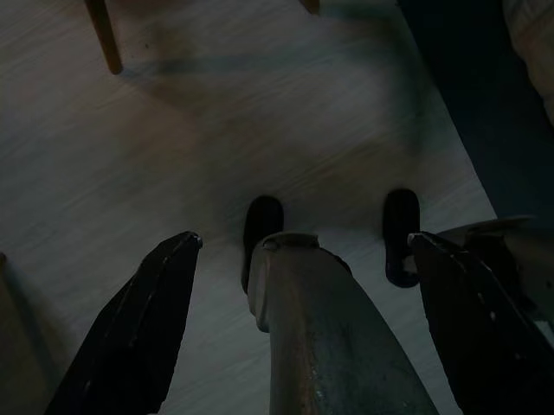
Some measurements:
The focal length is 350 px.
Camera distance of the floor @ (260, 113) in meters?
0.622
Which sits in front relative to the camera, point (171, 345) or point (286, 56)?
point (171, 345)
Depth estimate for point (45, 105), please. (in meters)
0.590
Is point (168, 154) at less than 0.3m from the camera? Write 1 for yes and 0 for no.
0
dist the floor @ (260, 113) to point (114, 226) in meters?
0.332
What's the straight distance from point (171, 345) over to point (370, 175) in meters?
0.610
